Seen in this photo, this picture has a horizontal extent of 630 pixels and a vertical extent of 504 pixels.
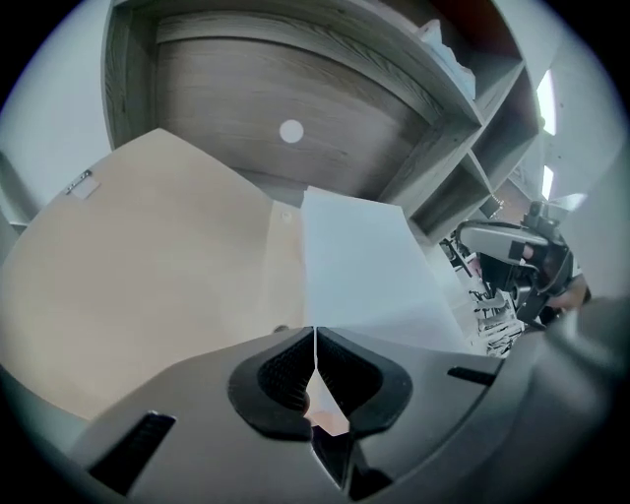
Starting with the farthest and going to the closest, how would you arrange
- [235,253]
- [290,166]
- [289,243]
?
[290,166] > [289,243] > [235,253]

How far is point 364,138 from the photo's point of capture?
288 millimetres

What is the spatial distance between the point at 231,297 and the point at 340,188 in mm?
383

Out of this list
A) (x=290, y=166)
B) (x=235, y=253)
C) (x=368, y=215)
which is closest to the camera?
(x=235, y=253)

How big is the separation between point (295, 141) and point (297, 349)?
36.9 cm

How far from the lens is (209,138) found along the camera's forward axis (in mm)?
234

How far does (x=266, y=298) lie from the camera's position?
16.0 centimetres

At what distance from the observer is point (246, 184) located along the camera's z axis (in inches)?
8.89

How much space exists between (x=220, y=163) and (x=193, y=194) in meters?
0.088

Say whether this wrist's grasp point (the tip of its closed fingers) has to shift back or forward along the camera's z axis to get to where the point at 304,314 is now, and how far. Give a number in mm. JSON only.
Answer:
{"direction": "forward", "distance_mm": 63}

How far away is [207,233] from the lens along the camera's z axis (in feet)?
0.467

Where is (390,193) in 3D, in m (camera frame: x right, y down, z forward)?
(0.220, -0.175, 0.387)

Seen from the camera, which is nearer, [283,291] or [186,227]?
[186,227]

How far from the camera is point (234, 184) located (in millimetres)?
206

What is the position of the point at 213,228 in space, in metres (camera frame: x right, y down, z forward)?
(-0.116, -0.028, 0.151)

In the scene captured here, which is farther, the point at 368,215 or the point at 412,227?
the point at 412,227

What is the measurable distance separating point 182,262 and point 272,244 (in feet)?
0.384

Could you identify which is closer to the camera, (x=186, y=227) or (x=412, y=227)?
(x=186, y=227)

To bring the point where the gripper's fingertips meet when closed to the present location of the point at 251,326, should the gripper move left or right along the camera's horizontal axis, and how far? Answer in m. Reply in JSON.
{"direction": "left", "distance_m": 0.071}

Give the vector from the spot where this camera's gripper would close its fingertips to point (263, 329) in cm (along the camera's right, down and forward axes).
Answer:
(-6.0, 2.5, 2.9)

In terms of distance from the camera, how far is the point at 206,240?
139 millimetres

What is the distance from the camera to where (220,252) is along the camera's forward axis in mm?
147

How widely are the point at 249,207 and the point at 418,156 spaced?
411mm

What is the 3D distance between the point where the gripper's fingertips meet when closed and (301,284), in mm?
89

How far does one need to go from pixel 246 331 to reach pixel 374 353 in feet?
0.386

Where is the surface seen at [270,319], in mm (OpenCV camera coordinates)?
(-48, 71, 149)

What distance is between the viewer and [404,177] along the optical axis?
339 mm
